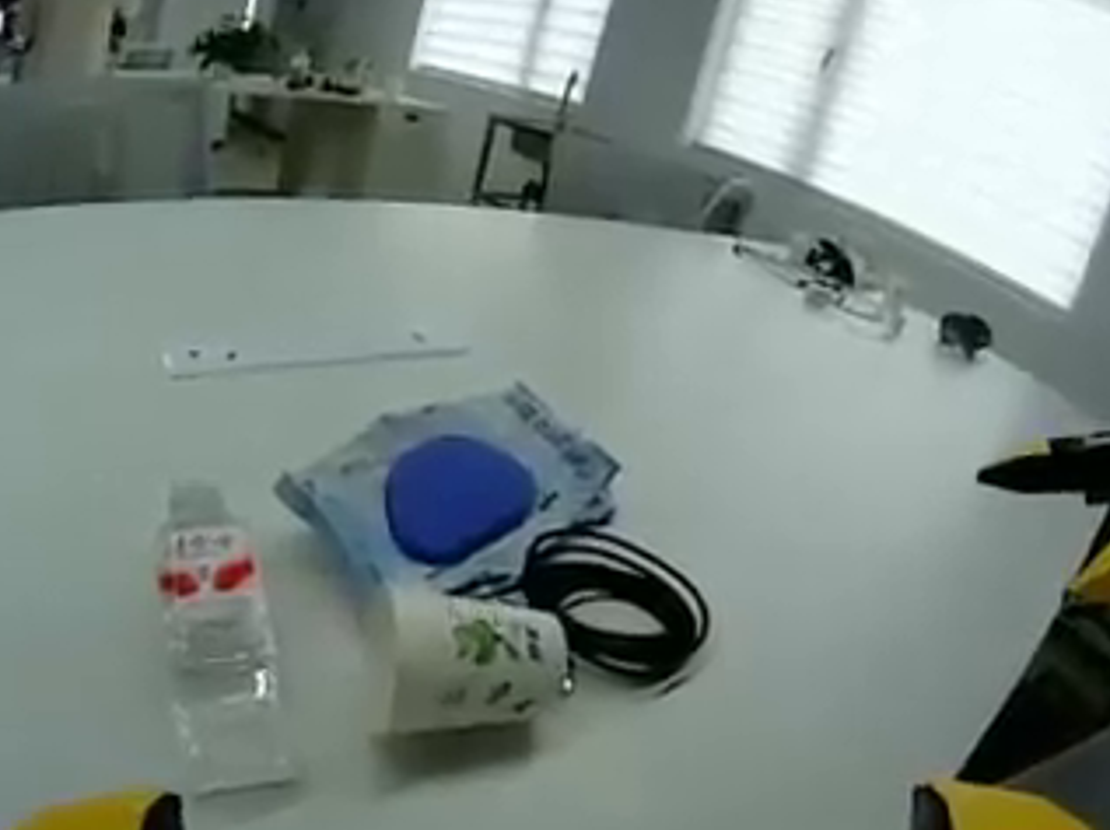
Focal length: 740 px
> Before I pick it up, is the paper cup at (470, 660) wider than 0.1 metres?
Nope
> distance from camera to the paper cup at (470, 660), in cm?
Roughly 31 centimetres.
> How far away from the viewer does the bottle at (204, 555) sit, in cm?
31 centimetres from the camera.
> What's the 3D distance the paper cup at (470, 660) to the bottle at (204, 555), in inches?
Just about 5 inches.
